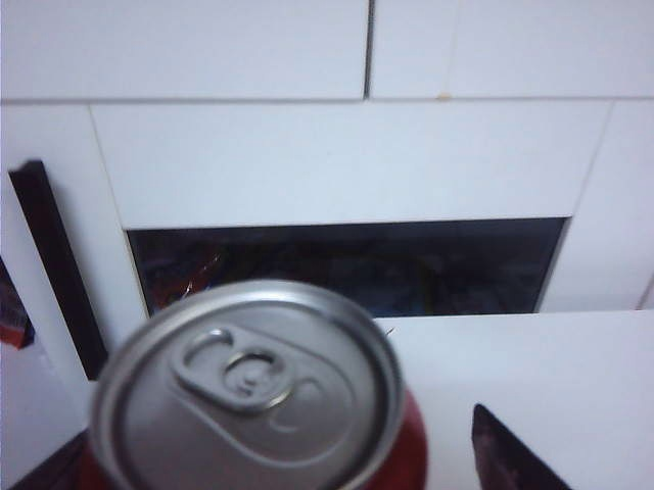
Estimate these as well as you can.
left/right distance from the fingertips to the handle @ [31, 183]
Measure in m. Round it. left 0.14 m
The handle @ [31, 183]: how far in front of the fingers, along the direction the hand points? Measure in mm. 139 mm
